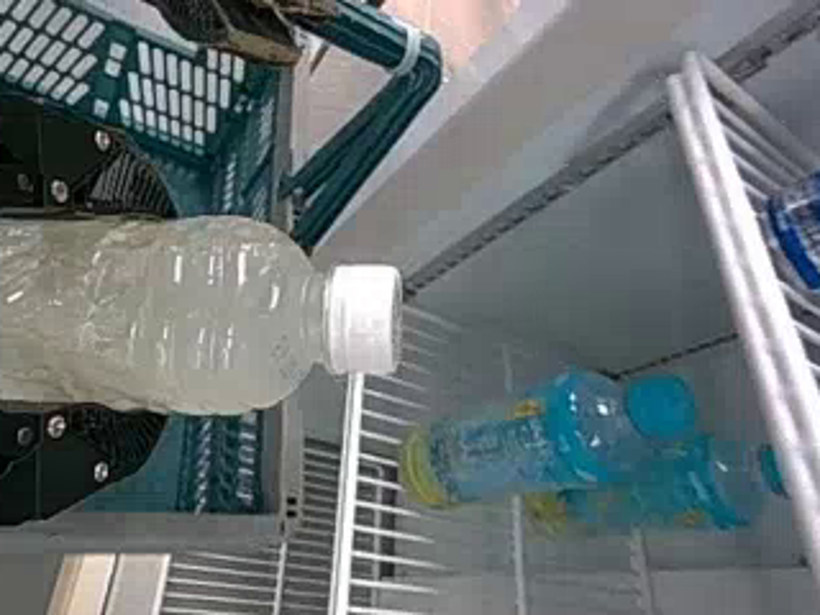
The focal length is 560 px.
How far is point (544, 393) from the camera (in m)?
0.33
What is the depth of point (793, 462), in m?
0.17
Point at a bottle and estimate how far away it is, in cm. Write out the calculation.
Position in the image: (219, 313)
Endpoints: (142, 221), (142, 408)
Size in pixels = 408 - 221 = 187 px
Physical size ≈ 5.1 cm
Distance from the camera = focal length · physical size / size in pixels = 560 · 5.1 / 187 = 15.3 cm
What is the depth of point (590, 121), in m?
0.31
